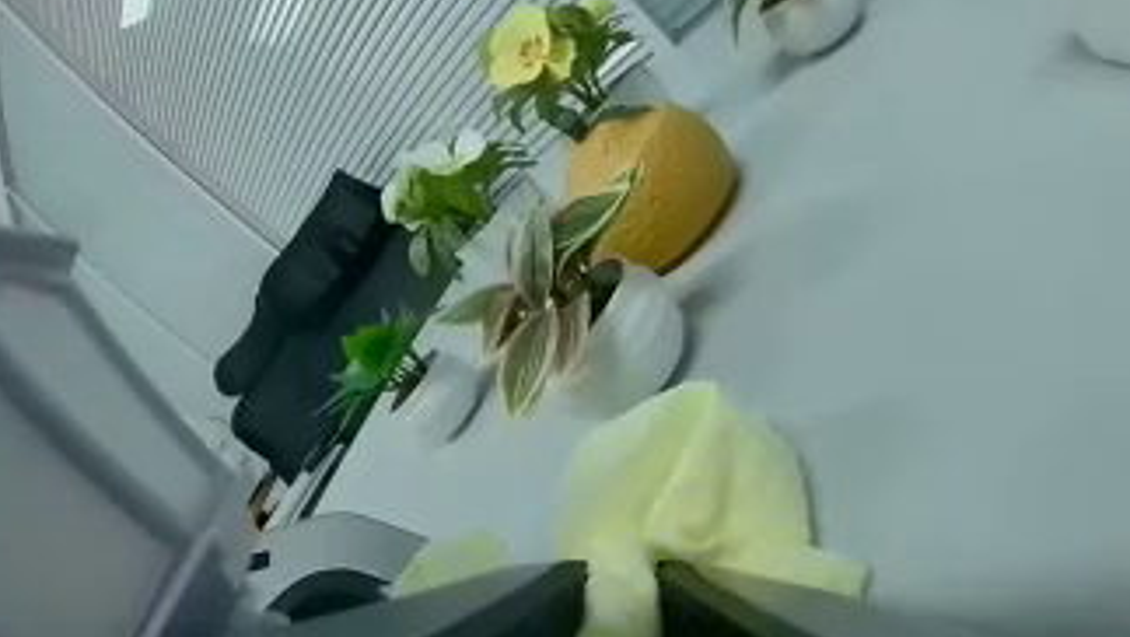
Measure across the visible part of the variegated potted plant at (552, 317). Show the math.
Real size ≈ 6.8 cm
Edges: (484, 343), (658, 279)
Size in pixels = √((658 - 484)² + (343 - 279)²) = 185 px
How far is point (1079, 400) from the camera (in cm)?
9.1
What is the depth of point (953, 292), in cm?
13.4
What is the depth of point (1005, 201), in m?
0.137
